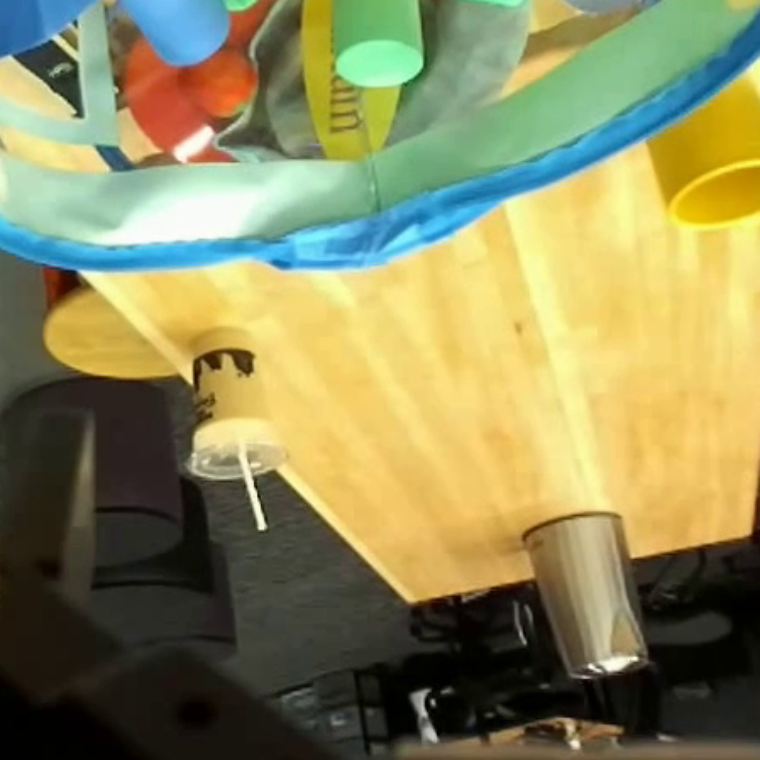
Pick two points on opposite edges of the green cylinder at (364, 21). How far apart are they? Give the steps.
Physical span ≈ 4.0 cm
Endpoints: (331, 24), (421, 16)
Apparent span = √((421 - 331)² + (24 - 16)²) = 90 px
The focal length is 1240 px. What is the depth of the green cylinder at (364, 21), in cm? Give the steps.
Distance from the camera = focal length × physical span / apparent span = 1240 × 4.0 / 90 = 55.1 cm
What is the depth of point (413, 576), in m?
2.212
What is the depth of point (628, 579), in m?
2.013
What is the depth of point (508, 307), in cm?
128.2
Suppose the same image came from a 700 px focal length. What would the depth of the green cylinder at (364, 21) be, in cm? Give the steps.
Distance from the camera = focal length × physical span / apparent span = 700 × 4.0 / 90 = 31.1 cm
